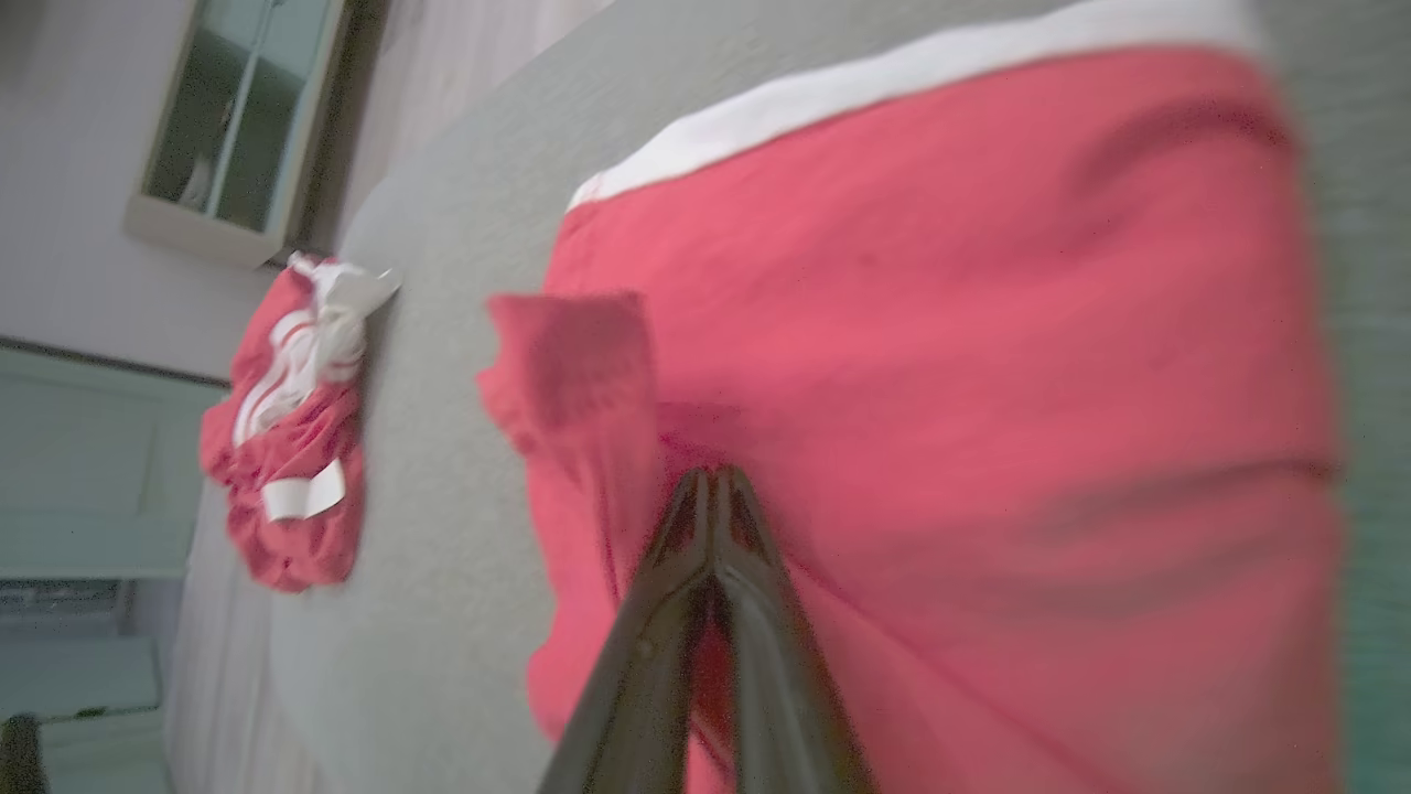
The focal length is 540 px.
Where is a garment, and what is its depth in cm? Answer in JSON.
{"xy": [281, 450], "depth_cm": 33.7}
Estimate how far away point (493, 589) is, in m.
0.217
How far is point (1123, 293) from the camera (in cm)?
7.1
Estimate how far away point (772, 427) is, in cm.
10.1
